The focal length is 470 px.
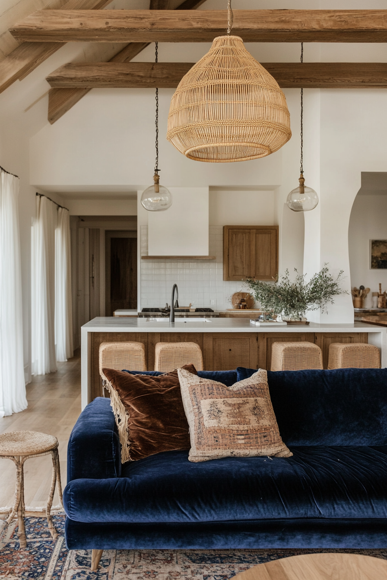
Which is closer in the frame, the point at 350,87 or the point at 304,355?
the point at 304,355

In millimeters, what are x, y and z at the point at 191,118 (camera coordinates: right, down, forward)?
(-8, -910, 2488)

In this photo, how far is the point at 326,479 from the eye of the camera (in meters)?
2.19

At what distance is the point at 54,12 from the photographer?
13.0 ft

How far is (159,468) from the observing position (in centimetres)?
225

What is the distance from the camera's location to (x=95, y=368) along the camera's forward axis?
4.33 meters

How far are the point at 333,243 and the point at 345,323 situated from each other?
884 millimetres

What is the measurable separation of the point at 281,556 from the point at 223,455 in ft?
1.89

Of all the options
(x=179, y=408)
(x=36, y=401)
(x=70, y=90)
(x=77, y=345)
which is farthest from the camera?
(x=77, y=345)

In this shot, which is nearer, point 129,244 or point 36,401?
point 36,401

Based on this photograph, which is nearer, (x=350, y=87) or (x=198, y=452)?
(x=198, y=452)

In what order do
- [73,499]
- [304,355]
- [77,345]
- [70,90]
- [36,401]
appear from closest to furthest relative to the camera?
1. [73,499]
2. [304,355]
3. [36,401]
4. [70,90]
5. [77,345]

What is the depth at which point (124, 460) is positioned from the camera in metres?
2.45

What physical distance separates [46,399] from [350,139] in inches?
178

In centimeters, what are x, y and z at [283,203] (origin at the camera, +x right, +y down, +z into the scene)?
(132, -127, 689)

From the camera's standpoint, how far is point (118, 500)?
2.07m

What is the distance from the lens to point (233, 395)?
2.53 m

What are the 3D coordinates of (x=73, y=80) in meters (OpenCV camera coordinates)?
(-1.41, -2.46, 5.52)

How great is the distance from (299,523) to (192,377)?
91 cm

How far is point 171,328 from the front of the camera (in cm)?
420

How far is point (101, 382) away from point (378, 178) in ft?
14.8

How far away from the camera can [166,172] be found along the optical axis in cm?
689

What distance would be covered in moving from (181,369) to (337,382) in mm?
973
